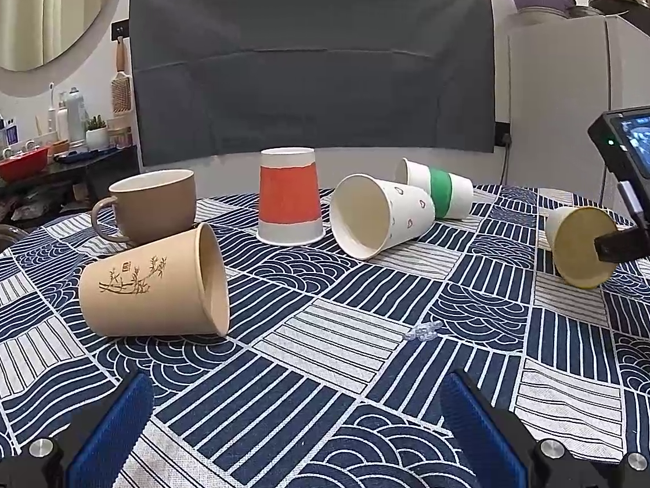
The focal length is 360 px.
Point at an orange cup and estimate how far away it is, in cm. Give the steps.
Pixel: (288, 197)
Edge pixels: (259, 196), (318, 196)
Size in pixels = 318 − 259 = 59 px
Actual size ≈ 5.8 cm
Depth = focal length × actual size ÷ size in pixels = 360 × 5.8 ÷ 59 = 35.4 cm
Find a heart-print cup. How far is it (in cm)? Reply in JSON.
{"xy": [378, 223], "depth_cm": 31.1}
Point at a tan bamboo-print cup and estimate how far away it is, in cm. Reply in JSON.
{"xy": [156, 289], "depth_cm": 18.7}
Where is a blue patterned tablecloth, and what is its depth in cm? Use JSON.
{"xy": [354, 336], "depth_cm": 21.9}
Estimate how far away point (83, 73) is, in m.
0.839
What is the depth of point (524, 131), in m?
0.954
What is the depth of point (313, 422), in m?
0.159
